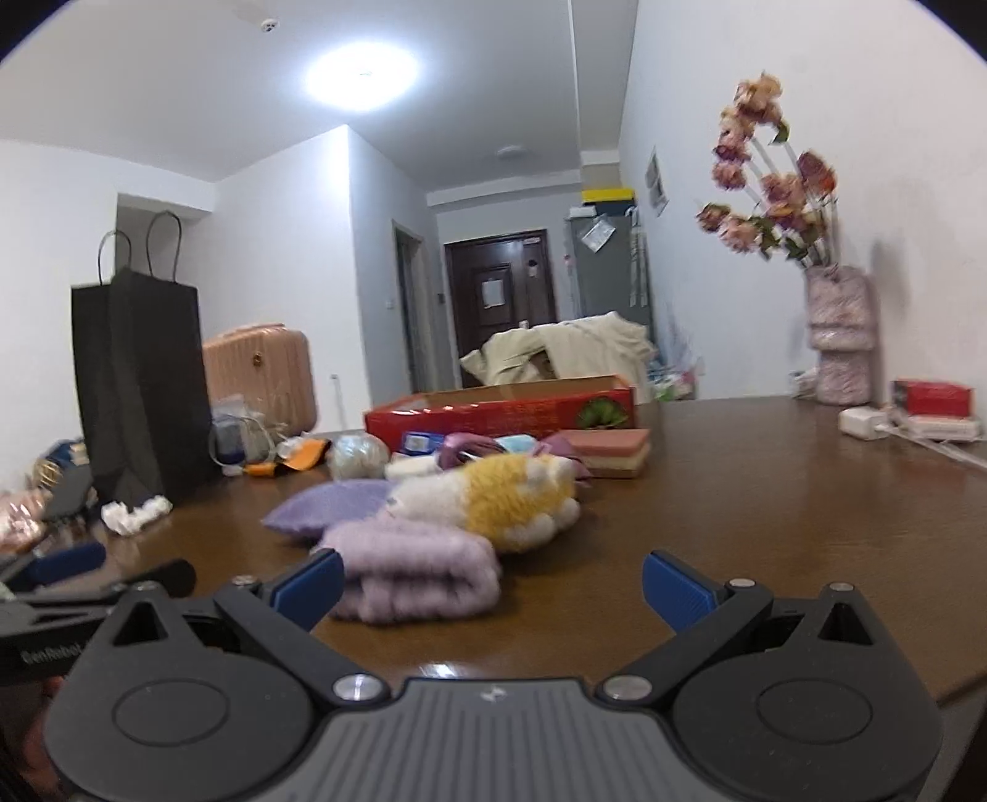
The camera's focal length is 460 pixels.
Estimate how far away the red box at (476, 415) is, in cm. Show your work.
True size ≈ 31.9 cm
Opposite edges: (366, 426), (633, 400)
Size in pixels = √((633 - 366)² + (426 - 400)²) = 268 px
Distance from the camera = focal length × true size / size in pixels = 460 × 31.9 / 268 = 54.8 cm
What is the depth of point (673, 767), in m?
0.039
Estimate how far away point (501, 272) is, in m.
4.816
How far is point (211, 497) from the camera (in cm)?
51.4
